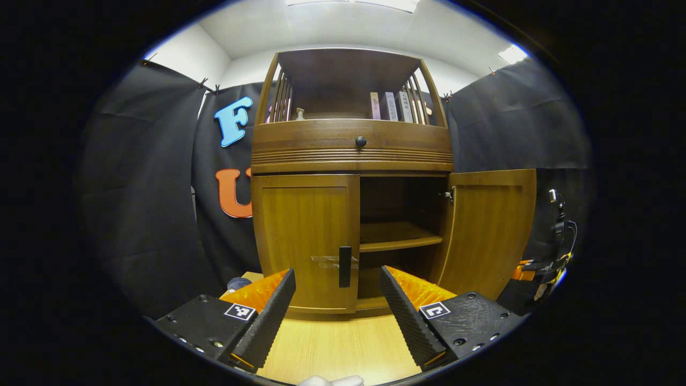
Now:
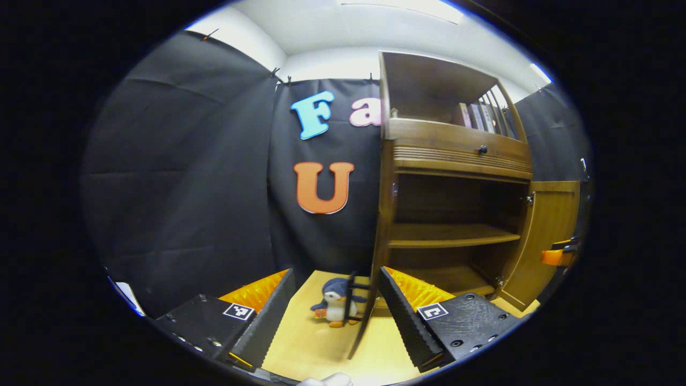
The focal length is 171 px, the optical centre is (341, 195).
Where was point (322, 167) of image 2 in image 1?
[239, 173]
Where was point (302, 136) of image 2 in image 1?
[222, 144]
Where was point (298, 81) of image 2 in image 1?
[225, 88]
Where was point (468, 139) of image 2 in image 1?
[345, 131]
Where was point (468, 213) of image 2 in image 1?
[385, 209]
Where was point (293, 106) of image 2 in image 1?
[216, 115]
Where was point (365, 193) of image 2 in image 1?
hidden
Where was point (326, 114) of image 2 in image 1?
[243, 120]
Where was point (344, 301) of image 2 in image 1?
hidden
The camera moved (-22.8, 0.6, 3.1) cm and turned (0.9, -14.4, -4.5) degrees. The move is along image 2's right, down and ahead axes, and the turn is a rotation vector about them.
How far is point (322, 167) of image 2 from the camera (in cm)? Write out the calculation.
Same point in image 1: (239, 173)
Lens distortion: too large to triangulate
Estimated depth ≈ 88.9 cm
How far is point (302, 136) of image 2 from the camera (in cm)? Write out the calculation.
Same point in image 1: (222, 144)
Lens distortion: too large to triangulate
Estimated depth ≈ 89.6 cm
